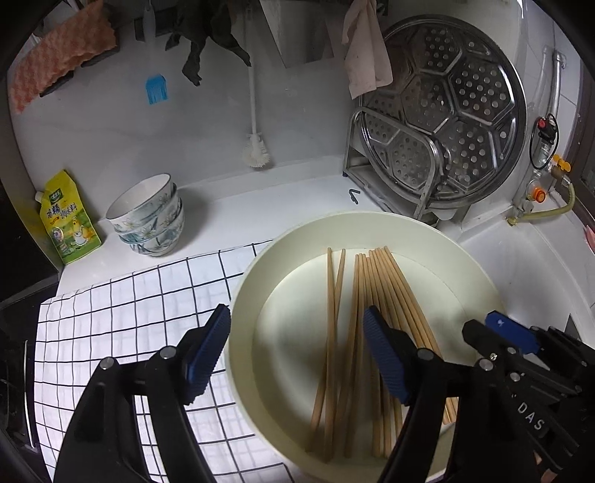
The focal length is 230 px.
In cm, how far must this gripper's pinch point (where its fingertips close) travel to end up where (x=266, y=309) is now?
12.0

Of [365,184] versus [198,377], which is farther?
[365,184]

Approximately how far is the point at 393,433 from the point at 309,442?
7.9 centimetres

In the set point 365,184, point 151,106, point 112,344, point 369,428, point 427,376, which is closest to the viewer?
point 427,376

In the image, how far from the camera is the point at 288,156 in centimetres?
42.4

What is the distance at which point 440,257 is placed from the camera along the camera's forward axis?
0.256 m

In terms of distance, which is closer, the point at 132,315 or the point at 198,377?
the point at 198,377

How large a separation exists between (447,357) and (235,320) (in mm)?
230

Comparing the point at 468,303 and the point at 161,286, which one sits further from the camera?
the point at 161,286

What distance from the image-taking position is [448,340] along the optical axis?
0.208 meters

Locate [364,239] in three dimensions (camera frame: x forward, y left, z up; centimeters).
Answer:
(28.9, -8.9, 1.3)

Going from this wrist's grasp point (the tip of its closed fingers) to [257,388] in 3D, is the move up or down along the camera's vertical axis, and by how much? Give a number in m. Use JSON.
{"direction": "down", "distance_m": 0.096}

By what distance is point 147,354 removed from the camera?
0.214 metres

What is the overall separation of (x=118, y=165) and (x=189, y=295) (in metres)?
0.273

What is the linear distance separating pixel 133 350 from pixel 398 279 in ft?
1.151

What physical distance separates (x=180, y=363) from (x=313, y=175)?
17.75 inches

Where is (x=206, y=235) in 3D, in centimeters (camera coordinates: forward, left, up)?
(35.4, 14.9, 2.2)

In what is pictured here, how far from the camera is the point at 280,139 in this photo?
0.390 metres

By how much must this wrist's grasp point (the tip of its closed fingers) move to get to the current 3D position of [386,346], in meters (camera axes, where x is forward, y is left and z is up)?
(-0.046, -0.038, -0.006)

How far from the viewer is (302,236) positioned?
255 millimetres

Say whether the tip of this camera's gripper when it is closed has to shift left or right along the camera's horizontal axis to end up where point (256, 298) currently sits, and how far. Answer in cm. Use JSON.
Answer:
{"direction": "left", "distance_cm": 4.0}

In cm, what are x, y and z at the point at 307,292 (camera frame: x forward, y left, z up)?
(25.7, -1.2, -4.9)

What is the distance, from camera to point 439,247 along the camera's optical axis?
0.829 ft

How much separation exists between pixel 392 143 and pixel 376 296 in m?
0.253

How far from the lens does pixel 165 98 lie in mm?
217

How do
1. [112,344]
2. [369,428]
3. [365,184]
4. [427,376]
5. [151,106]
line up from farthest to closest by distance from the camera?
[365,184] > [151,106] > [112,344] > [369,428] > [427,376]

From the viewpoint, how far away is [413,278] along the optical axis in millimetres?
269
